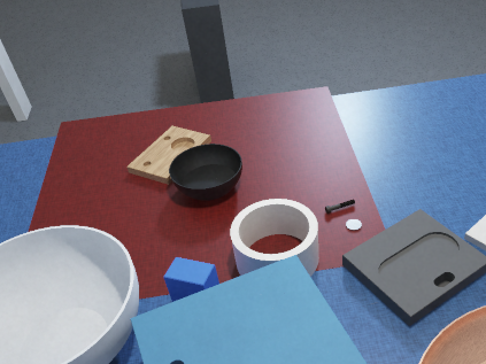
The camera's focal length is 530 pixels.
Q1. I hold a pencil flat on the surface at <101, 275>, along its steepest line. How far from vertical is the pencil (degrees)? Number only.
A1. 38

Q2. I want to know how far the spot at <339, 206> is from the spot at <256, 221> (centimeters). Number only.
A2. 11

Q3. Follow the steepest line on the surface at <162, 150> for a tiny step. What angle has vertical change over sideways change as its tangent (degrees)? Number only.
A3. 0

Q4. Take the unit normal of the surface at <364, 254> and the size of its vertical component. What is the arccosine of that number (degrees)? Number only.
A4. 0

